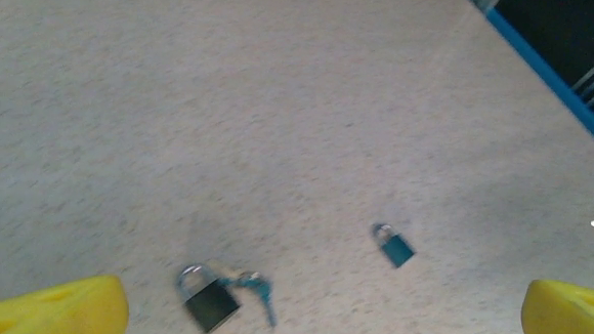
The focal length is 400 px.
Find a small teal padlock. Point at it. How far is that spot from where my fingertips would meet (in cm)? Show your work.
Where the fingertips would meet: pixel (322, 300), depth: about 9.3 cm
Small teal padlock: pixel (391, 242), depth: about 37.1 cm
Ahead = object depth - fingertip depth = 37.1 - 9.3 = 27.8 cm
Right of the fingertips: about 6.8 cm
Down from the fingertips: about 4.8 cm
Straight-line distance = sqrt(ahead^2 + right^2 + down^2) = sqrt(27.8^2 + 6.8^2 + 4.8^2) = 29.0 cm
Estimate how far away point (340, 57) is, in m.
0.533
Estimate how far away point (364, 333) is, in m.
0.322
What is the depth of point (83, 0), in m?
0.459
